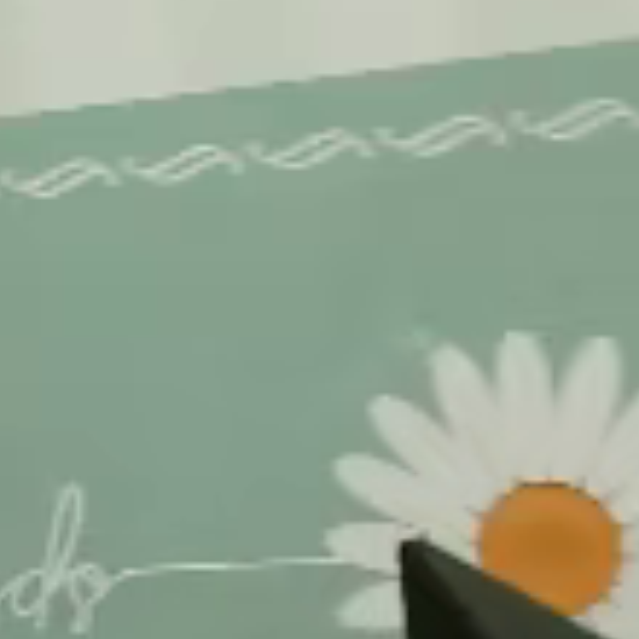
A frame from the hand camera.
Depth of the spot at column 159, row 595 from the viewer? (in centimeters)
38.6cm from the camera.
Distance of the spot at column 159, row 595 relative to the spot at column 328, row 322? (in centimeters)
Around 9.4cm, point to point.
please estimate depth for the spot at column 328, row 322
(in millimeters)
About 374mm.
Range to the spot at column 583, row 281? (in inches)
Approximately 14.6in.
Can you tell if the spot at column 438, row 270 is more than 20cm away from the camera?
Yes.
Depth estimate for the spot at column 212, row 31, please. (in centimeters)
That's 36.6cm.
